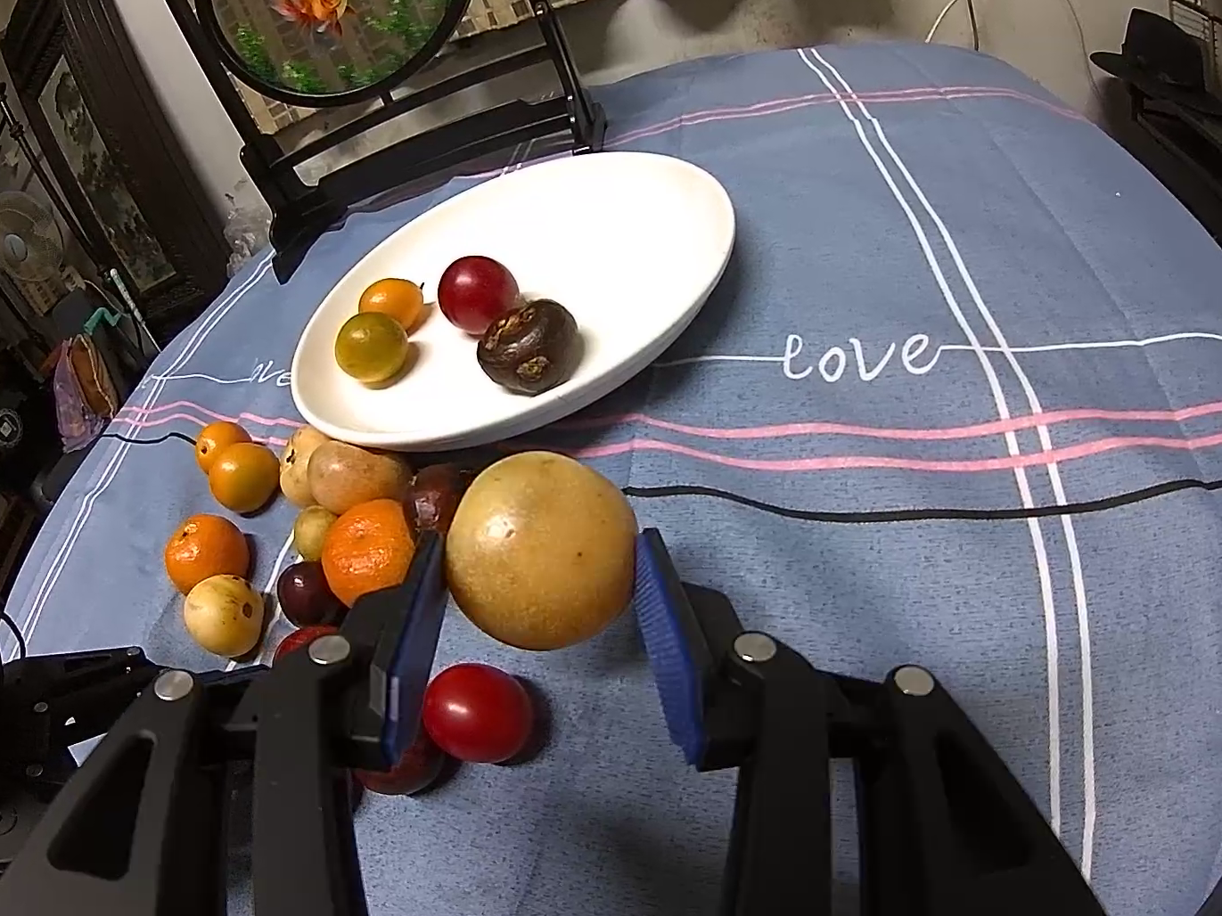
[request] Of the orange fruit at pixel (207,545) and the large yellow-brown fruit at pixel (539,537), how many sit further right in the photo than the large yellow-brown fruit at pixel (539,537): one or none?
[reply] none
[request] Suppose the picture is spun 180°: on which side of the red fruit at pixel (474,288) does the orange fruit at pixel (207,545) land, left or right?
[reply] right
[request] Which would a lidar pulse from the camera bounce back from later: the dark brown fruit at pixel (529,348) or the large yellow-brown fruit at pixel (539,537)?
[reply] the dark brown fruit
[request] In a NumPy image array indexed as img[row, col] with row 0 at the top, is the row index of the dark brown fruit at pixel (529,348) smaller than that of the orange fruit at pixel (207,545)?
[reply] yes
